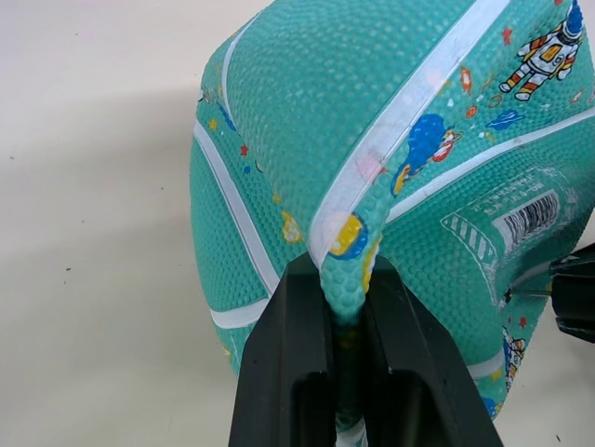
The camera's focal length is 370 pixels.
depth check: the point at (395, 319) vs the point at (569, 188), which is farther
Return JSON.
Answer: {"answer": "point at (569, 188)"}
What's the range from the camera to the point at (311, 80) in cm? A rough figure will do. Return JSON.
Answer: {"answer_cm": 8}
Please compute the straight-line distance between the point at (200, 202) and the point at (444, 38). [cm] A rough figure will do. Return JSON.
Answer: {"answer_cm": 10}
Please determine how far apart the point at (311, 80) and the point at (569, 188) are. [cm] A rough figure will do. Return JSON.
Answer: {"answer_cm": 13}
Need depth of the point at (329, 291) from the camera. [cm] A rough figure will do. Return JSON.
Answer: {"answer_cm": 7}
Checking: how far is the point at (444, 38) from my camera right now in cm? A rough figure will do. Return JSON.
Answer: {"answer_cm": 7}
